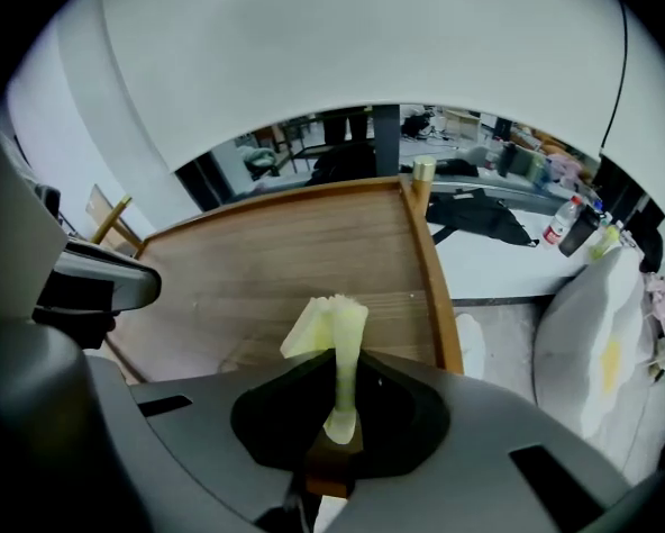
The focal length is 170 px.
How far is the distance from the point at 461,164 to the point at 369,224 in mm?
855

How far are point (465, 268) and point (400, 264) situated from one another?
0.579 m

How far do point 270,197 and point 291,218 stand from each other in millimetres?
60

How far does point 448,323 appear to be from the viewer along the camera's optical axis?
0.091 metres

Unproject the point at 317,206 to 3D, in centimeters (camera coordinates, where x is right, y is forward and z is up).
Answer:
(-2.0, 21.5, 7.8)

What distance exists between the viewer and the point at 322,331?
0.392ft

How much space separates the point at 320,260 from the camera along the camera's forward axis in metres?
0.166

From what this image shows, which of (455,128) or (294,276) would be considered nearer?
(294,276)

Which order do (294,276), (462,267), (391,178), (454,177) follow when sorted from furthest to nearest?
(454,177)
(462,267)
(391,178)
(294,276)

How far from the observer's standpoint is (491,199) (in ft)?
1.422

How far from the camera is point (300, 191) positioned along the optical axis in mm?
224

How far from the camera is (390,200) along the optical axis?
19.0 cm

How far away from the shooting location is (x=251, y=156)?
3.804 feet

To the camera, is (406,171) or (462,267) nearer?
(462,267)

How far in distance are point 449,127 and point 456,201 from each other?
10.297 feet

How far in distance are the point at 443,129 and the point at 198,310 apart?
3708 mm

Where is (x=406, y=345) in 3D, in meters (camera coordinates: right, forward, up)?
(0.050, 0.105, -0.055)

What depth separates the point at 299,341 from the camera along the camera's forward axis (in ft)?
0.405

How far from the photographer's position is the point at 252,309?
0.154m

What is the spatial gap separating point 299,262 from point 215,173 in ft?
3.348

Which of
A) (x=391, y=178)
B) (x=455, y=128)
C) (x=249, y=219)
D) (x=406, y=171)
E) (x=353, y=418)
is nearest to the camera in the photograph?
(x=353, y=418)

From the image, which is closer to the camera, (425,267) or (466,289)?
(425,267)

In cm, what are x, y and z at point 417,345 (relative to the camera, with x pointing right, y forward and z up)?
(5.7, 10.2, -5.4)
